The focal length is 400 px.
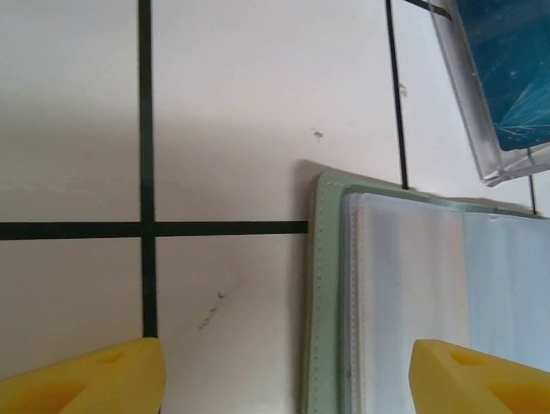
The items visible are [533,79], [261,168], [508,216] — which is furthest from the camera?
[508,216]

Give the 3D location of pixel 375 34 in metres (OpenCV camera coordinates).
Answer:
(0.041, -0.069, 0.159)

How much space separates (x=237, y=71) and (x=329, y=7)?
52 mm

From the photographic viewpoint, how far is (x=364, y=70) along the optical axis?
0.153m

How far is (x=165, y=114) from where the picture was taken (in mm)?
110

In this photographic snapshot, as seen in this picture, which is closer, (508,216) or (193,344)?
(193,344)

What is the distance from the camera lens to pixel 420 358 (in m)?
0.086

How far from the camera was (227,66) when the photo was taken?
12.2cm

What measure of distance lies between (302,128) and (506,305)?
13.0 cm

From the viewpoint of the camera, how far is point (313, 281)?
12.5cm

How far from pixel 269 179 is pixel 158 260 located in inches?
1.65

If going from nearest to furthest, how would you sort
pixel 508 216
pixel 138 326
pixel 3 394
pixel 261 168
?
pixel 3 394 → pixel 138 326 → pixel 261 168 → pixel 508 216

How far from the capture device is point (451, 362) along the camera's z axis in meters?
0.075

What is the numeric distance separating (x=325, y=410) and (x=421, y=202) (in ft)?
0.286

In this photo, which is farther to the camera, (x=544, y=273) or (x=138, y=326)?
(x=544, y=273)

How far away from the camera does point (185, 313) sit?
10.5 centimetres

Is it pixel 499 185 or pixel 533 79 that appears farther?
pixel 499 185

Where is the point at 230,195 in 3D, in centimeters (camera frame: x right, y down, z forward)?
(-1.3, -0.3, 11.7)

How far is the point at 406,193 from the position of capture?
0.509 feet

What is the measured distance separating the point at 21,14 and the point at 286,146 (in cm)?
7.8

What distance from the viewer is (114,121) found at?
0.103 metres

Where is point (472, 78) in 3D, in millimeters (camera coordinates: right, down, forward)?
(92, -60, 182)
